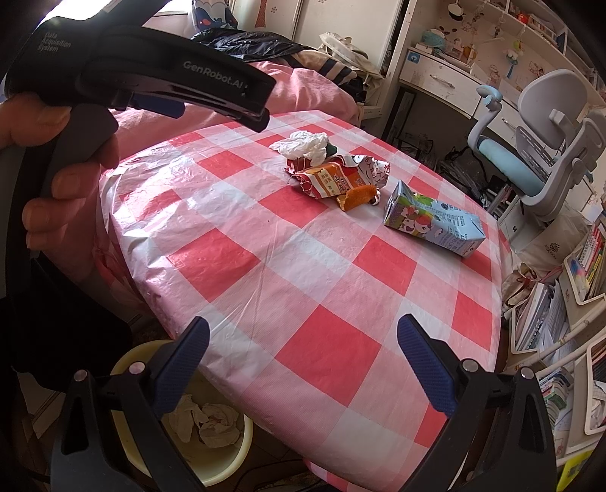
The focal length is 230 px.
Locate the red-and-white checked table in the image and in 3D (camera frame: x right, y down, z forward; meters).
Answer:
(303, 287), at (0.000, 0.025, 0.176)

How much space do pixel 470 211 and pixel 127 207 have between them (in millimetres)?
507

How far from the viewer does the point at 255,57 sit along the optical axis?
0.551 meters

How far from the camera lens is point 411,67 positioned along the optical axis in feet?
2.515

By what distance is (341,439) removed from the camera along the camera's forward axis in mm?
105

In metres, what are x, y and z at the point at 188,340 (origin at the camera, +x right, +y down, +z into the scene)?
(-0.048, 0.036, 0.085)

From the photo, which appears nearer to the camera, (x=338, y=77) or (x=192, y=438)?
(x=192, y=438)

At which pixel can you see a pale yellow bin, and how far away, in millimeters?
(212, 427), 364 millimeters

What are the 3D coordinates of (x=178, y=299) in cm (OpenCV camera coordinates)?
(-8.6, 3.1, 14.4)

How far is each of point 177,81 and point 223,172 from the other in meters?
0.204

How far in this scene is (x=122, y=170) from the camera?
0.208 meters

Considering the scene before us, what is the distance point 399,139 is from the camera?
1.208 m

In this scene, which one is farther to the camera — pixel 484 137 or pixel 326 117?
pixel 484 137

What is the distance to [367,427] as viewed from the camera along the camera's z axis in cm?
11.1

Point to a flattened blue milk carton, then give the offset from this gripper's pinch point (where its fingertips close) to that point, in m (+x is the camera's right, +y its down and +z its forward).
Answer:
[435,223], offset (0.141, -0.069, 0.091)

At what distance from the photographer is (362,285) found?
0.621 feet

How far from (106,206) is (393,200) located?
330 millimetres

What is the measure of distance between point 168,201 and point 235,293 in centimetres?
12.7

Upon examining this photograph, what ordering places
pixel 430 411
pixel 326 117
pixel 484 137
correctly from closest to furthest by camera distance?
pixel 430 411 < pixel 326 117 < pixel 484 137

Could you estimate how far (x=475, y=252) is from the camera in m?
0.261

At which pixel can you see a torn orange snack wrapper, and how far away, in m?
[329, 179], 0.253 m
